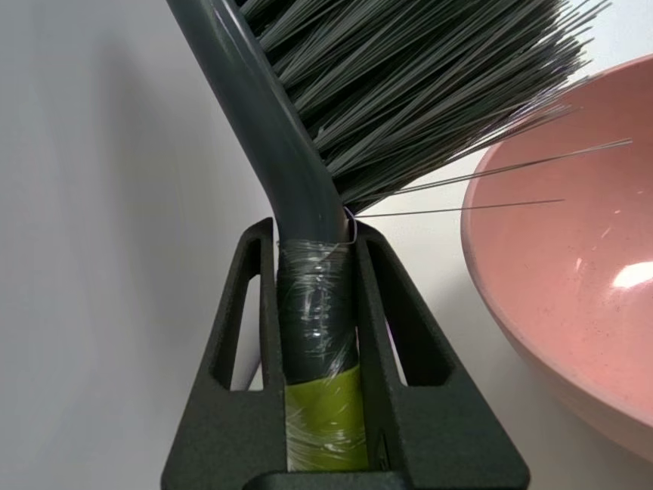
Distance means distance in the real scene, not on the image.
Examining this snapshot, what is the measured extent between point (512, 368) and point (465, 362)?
0.02m

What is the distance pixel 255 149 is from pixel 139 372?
116 millimetres

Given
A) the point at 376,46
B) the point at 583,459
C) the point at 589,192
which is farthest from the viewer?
the point at 589,192

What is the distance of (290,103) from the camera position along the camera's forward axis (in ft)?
0.36

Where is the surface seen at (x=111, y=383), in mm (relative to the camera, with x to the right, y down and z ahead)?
(-79, 50, 169)

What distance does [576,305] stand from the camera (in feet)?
0.65

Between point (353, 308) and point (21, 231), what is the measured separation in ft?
0.34

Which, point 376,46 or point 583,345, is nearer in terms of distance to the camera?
point 376,46

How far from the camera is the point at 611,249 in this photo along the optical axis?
20.8cm

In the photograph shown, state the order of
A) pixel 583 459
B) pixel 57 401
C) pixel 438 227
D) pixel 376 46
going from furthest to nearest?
pixel 438 227, pixel 583 459, pixel 57 401, pixel 376 46

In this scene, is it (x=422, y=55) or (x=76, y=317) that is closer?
(x=422, y=55)

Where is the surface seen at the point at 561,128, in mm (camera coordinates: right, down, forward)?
(88, -44, 195)

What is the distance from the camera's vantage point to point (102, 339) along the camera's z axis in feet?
0.54

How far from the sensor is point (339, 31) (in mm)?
106

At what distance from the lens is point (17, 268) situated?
13.9cm

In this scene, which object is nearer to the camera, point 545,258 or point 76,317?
point 76,317

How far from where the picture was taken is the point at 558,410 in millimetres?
189

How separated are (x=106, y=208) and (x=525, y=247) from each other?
0.16 m

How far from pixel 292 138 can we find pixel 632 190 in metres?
0.16

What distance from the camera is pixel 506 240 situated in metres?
0.19

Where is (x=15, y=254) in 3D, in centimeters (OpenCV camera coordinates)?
(-9.4, 0.3, 13.8)

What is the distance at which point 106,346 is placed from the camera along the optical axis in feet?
0.55

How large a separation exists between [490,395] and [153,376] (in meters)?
0.14
